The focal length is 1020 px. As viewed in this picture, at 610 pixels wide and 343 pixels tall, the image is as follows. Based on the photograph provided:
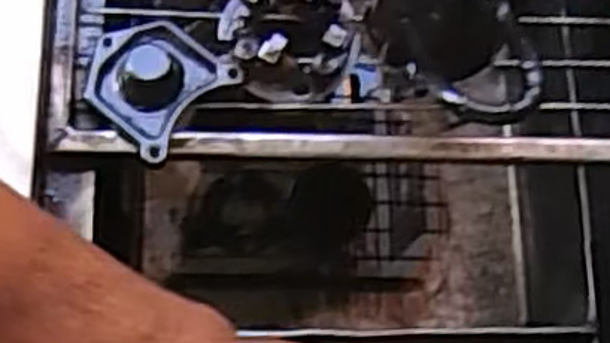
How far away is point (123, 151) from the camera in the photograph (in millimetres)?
507

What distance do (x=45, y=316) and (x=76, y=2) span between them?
19.7 cm

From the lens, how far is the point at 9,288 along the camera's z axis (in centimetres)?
39.5

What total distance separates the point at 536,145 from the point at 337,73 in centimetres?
10.7

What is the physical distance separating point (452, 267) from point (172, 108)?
10.77 inches

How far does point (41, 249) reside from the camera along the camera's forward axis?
0.408m

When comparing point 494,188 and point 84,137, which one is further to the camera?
point 494,188

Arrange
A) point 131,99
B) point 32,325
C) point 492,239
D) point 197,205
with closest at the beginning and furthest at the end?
point 32,325
point 131,99
point 492,239
point 197,205

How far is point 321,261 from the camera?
0.861 metres

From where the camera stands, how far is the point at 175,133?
1.675 feet

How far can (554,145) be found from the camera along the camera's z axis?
20.73 inches

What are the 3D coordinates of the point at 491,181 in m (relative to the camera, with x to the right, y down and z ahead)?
(0.129, 0.007, 0.715)

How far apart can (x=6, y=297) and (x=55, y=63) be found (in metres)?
0.154

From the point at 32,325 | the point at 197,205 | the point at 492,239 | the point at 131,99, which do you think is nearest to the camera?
the point at 32,325

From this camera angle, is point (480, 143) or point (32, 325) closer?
point (32, 325)

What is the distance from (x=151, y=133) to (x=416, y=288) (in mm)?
245

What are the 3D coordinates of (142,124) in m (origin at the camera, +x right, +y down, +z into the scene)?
(-0.082, -0.024, 0.510)

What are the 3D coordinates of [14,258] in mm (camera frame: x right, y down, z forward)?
(-115, 35, 398)

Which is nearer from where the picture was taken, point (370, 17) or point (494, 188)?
point (370, 17)

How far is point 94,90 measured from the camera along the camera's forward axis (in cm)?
51.2

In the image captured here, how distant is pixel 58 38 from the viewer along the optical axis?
515 millimetres

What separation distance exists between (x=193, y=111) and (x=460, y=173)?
10.33 inches

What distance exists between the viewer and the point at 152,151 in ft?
1.654
